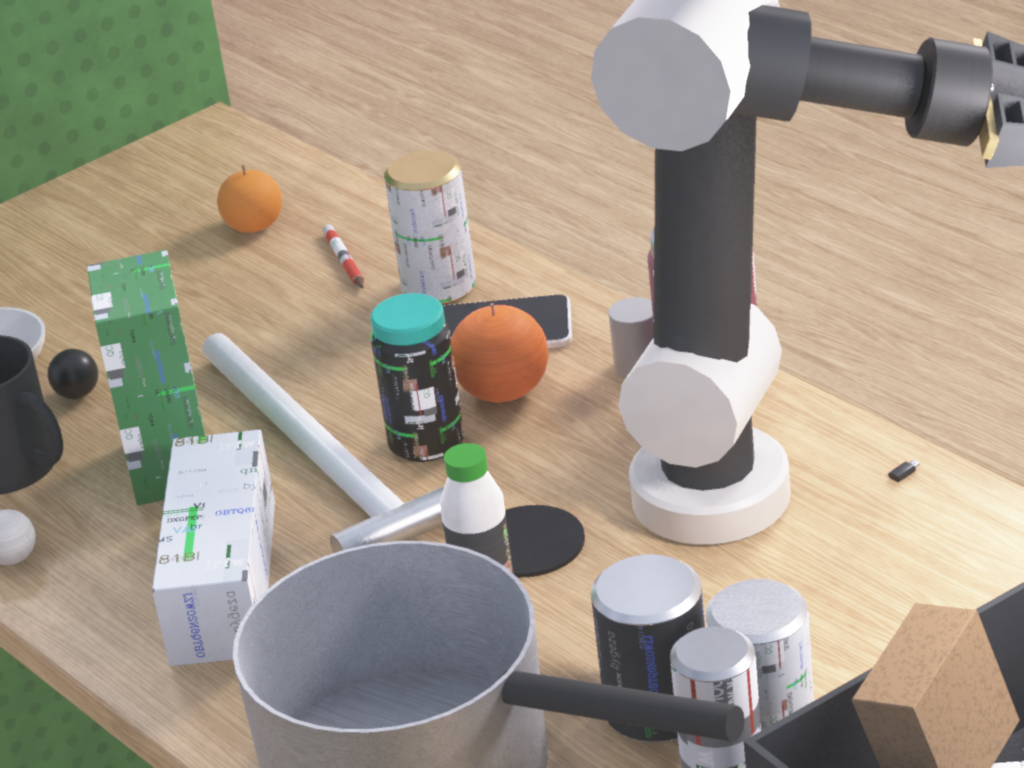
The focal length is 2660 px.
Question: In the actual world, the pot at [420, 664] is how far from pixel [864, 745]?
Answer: roughly 0.36 m

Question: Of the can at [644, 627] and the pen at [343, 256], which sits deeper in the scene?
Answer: the pen

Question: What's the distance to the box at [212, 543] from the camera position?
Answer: roughly 1.93 m

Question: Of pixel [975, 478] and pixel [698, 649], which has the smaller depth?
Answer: pixel [698, 649]

